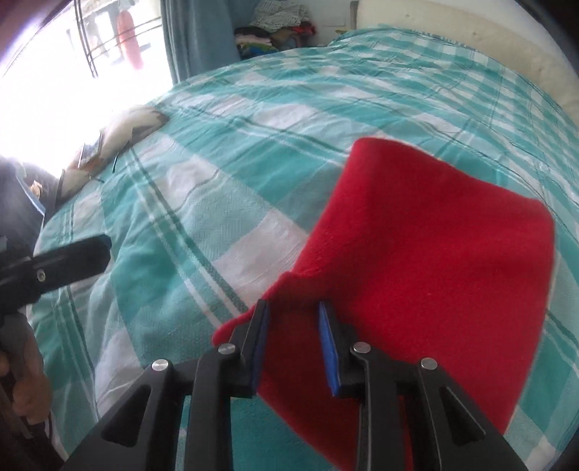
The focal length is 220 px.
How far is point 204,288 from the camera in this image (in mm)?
153

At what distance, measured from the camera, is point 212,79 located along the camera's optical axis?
53.4 cm

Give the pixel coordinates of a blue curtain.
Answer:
[195, 36]

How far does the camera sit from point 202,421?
0.042 metres

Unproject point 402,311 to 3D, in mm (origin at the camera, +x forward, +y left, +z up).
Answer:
(111, -62, -35)

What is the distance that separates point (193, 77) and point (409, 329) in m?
1.072

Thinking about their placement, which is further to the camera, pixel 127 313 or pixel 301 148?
pixel 301 148

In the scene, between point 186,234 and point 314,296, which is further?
point 186,234

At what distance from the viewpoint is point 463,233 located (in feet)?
0.423

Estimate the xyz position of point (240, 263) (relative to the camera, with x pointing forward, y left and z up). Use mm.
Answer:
(162, 38, -10)

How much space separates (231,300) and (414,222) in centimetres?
13.8

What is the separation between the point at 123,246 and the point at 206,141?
7.17 inches

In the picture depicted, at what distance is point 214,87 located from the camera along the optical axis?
1.625ft

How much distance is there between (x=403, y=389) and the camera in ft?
0.204

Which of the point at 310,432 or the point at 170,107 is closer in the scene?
the point at 310,432

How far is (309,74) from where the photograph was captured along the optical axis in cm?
45.7

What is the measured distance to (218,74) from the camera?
613 mm

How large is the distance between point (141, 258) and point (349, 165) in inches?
7.80
